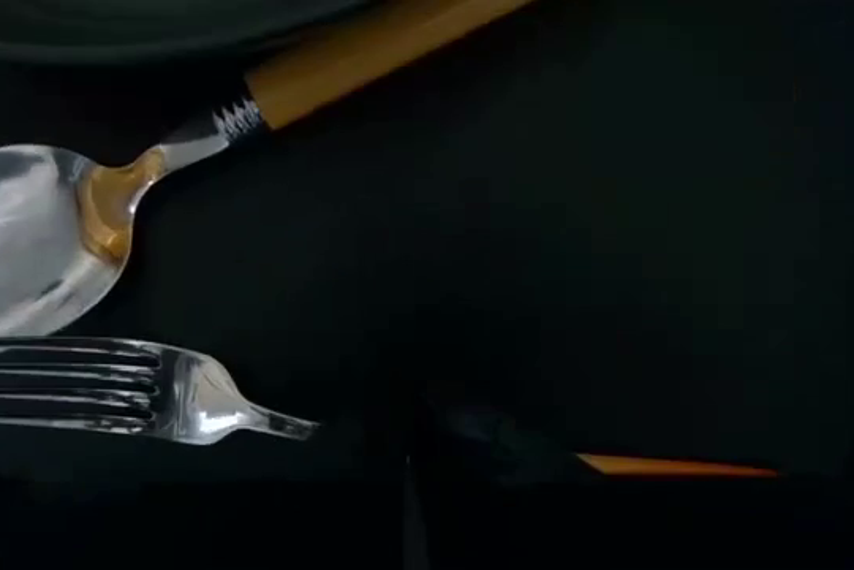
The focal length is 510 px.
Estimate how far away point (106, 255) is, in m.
0.11
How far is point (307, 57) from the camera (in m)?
0.10
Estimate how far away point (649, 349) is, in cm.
11.2
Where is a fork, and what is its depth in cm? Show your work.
Pixel: (165, 396)
Edge pixels: (132, 435), (141, 340)
Size in the image = √((141 - 132)² + (435 - 340)²) = 95 px
Actual size ≈ 2.1 cm
Depth = focal length × actual size / size in the image = 510 × 2.1 / 95 = 11.3 cm
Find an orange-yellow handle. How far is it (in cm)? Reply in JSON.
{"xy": [397, 32], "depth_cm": 9.9}
